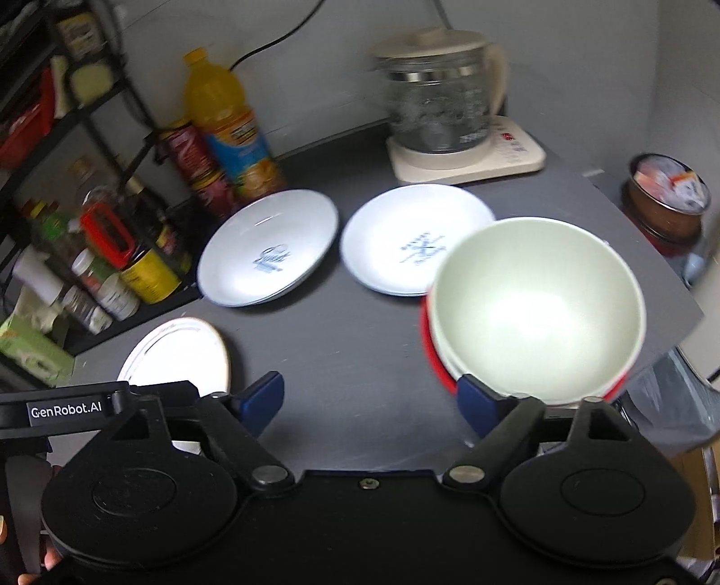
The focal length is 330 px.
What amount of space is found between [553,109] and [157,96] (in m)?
0.748

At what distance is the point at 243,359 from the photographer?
349 millimetres

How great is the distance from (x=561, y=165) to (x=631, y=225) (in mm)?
147

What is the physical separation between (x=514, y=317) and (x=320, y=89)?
43.9 centimetres

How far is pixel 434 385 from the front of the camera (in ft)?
0.936

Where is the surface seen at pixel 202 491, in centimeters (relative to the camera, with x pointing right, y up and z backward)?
(-3.0, -3.4, -4.6)

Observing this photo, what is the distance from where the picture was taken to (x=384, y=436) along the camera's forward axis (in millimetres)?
269

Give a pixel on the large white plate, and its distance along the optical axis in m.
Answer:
[270, 248], 0.440 m

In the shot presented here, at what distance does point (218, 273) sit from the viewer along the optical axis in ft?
1.356

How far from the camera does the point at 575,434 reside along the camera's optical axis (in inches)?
2.47

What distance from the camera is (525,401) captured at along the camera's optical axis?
0.276 ft

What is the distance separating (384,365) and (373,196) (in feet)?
0.836

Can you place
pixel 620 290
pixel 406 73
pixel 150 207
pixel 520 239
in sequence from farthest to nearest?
pixel 150 207, pixel 406 73, pixel 520 239, pixel 620 290

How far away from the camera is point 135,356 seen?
35.5cm

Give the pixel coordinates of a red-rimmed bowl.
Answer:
[430, 356]

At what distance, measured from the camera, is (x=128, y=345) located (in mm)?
412

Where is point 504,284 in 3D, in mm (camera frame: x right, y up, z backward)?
(109, 10, -254)

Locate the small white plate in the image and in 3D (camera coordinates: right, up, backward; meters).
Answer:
(405, 234), at (0.042, 0.073, -0.389)

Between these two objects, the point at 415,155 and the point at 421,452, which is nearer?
the point at 421,452

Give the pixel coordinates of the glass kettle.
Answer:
[439, 108]

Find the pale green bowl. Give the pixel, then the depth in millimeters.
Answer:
(536, 306), 252 millimeters

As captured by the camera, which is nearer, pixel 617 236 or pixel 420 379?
pixel 420 379
